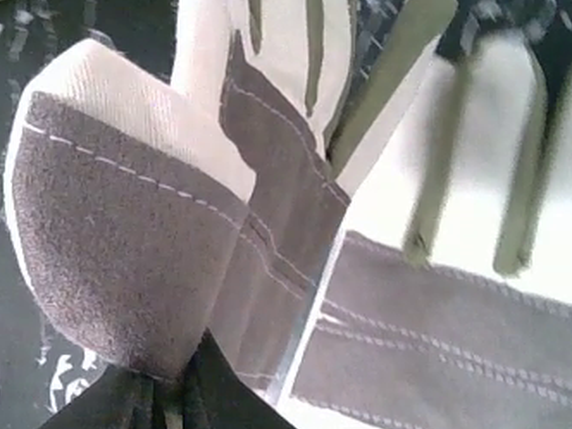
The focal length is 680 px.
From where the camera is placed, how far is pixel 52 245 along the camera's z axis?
0.302ft

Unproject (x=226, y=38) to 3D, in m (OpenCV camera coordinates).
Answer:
(-0.012, -0.034, 0.132)

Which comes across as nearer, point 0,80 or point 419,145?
point 419,145

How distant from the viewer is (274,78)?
14.8 cm

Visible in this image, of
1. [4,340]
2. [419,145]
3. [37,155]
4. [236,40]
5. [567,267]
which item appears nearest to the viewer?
[37,155]

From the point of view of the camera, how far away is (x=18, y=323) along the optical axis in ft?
1.194

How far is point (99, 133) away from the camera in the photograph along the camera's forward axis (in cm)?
9.1

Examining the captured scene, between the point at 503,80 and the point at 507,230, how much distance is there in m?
0.059

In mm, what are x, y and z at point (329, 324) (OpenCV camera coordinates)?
(19, 49, 304)

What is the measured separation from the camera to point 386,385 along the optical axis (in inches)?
11.64

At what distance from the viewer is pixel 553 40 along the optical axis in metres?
0.278

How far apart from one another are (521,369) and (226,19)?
0.205m

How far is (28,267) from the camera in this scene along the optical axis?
0.094 m

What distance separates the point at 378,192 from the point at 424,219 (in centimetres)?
2.3

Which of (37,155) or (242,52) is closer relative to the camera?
(37,155)

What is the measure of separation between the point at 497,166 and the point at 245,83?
0.540ft

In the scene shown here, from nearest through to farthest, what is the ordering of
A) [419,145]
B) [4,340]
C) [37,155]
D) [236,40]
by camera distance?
[37,155] < [236,40] < [419,145] < [4,340]

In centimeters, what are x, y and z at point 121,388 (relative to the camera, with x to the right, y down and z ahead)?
(-2.5, 2.6, 9.9)

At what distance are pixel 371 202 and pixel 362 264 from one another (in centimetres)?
2.7

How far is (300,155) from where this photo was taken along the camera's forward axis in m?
0.160

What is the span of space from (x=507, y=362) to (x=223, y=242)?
206mm

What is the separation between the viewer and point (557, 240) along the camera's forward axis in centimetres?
27.3
